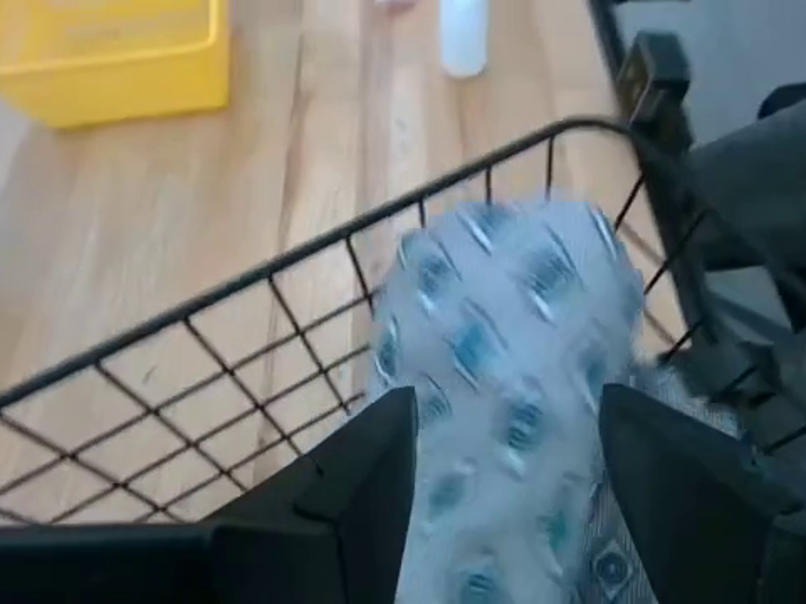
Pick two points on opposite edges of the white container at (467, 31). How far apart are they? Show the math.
True size ≈ 3.2 cm
Edges: (440, 39), (486, 39)
Apparent size = 486 - 440 = 46 px
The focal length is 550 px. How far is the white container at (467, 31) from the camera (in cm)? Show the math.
Distance from the camera = focal length · true size / apparent size = 550 · 3.2 / 46 = 38.3 cm
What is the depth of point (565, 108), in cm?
39.4
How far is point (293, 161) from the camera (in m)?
0.36
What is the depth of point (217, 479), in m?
0.26
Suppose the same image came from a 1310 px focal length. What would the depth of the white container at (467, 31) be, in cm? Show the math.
Distance from the camera = focal length · true size / apparent size = 1310 · 3.2 / 46 = 91.1 cm
